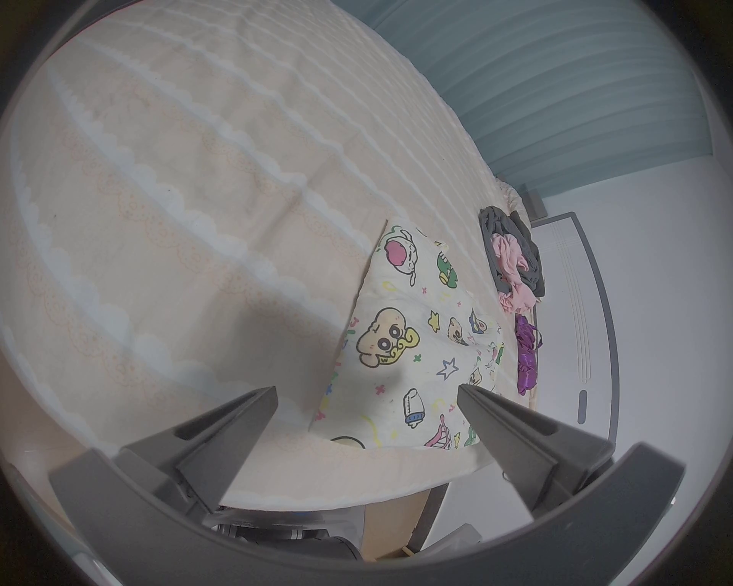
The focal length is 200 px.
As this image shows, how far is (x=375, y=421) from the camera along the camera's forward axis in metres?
0.12

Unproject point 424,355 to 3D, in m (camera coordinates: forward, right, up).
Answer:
(0.152, 0.048, -0.050)

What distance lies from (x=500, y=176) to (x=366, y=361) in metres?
1.86

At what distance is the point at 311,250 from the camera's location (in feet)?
0.48

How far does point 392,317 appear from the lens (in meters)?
0.14

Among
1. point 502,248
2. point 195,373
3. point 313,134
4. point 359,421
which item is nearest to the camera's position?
point 195,373

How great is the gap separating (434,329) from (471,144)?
1.00 m

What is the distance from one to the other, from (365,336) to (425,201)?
24.6 centimetres

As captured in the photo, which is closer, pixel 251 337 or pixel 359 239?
pixel 251 337

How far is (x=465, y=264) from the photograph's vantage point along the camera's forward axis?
33.7 centimetres

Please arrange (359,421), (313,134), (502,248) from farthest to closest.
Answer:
(502,248)
(313,134)
(359,421)

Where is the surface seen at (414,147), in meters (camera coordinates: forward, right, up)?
(0.308, 0.090, 0.267)

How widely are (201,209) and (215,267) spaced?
41 millimetres

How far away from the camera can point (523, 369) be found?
1.798 ft

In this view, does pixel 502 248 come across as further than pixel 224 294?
Yes

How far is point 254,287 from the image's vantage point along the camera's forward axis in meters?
0.12

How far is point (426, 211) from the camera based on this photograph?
0.904 ft

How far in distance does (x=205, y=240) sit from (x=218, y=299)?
0.124 feet

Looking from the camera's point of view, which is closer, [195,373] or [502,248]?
[195,373]

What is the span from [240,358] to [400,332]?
0.11 m

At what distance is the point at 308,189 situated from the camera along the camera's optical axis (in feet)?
0.51

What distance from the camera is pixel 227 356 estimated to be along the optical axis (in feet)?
0.32

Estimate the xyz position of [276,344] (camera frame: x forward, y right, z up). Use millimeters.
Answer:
(118, -57, -33)
